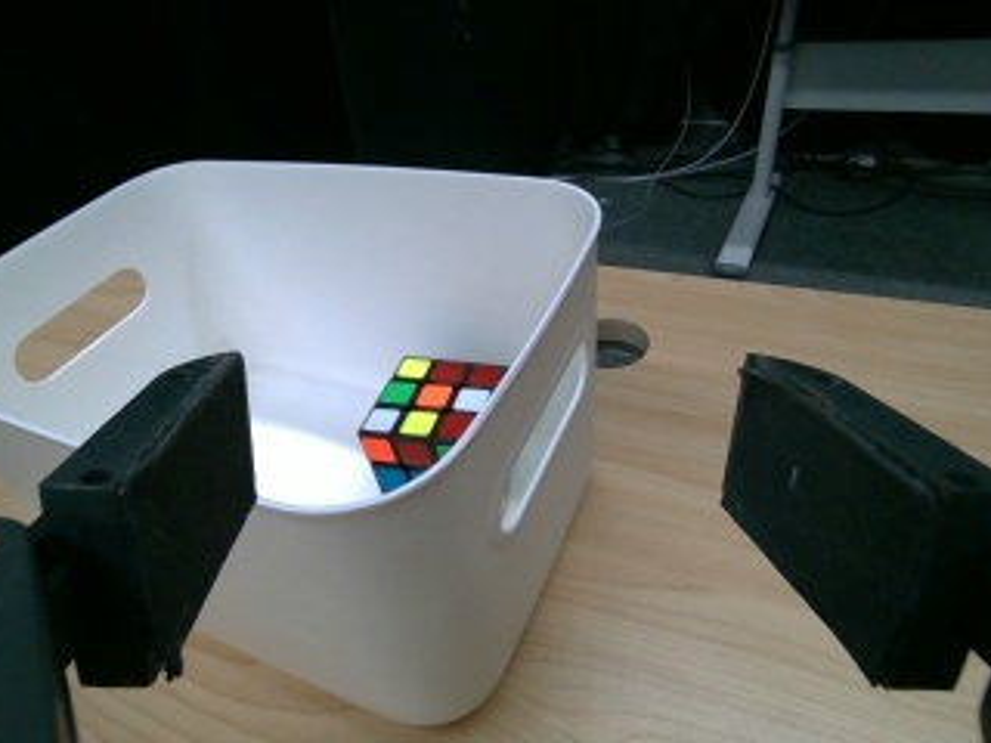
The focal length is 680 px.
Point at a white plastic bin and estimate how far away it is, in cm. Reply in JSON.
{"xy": [329, 270], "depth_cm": 36.6}
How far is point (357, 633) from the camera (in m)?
0.21
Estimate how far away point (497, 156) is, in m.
1.79
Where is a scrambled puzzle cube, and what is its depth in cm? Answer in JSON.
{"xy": [435, 394], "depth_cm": 31.5}
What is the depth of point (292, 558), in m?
0.18
